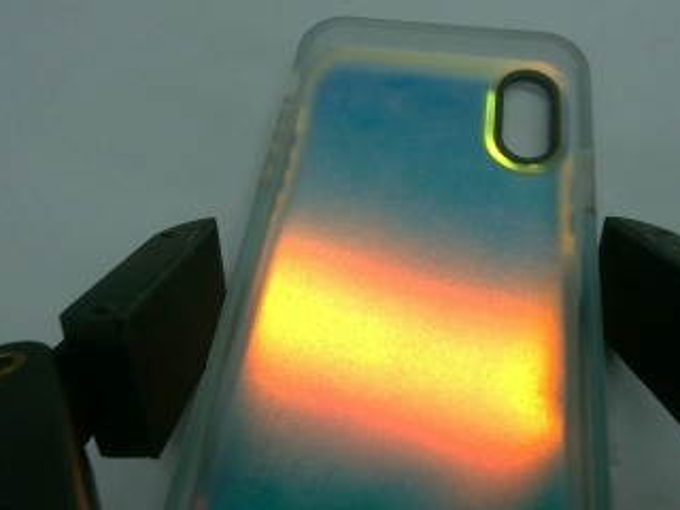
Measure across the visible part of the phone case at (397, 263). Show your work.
Real size ≈ 7.0 cm
Edge pixels: (239, 263), (593, 263)
Apparent size = 593 − 239 = 354 px
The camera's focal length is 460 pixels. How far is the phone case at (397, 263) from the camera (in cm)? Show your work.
Depth = focal length × real size / apparent size = 460 × 7.0 / 354 = 9.1 cm
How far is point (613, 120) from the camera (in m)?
0.124
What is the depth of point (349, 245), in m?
0.093
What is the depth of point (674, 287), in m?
0.072
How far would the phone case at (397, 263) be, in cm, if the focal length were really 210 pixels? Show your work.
Depth = focal length × real size / apparent size = 210 × 7.0 / 354 = 4.2 cm
